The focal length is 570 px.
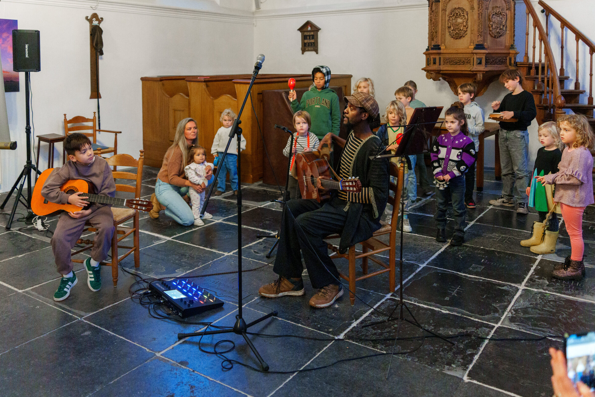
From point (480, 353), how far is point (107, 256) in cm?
272

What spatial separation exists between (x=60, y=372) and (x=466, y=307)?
2.55m

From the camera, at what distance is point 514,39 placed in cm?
807

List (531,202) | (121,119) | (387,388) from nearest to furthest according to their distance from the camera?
(387,388) → (531,202) → (121,119)

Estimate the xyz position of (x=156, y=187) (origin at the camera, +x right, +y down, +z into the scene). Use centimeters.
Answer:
(-145, -11, 579)

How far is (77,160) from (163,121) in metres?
4.66

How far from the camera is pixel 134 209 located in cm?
437

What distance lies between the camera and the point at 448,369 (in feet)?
10.0

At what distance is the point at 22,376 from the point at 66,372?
0.22 metres

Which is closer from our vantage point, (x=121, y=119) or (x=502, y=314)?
(x=502, y=314)

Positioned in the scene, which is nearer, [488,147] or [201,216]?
[201,216]

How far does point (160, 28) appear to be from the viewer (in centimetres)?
895

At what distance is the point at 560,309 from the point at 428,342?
1.09 m

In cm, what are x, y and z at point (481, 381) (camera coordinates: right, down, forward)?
(95, 94, 294)

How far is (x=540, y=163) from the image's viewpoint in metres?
4.81

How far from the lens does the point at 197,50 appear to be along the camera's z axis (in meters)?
9.69

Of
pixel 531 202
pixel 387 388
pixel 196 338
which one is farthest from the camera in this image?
pixel 531 202

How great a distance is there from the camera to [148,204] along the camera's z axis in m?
3.91

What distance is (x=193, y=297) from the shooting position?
3.79m

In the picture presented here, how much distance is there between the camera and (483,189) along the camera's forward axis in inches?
286

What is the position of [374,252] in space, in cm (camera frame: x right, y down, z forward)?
(54, 38, 393)

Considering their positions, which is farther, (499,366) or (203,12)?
(203,12)

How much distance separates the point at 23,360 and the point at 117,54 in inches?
240
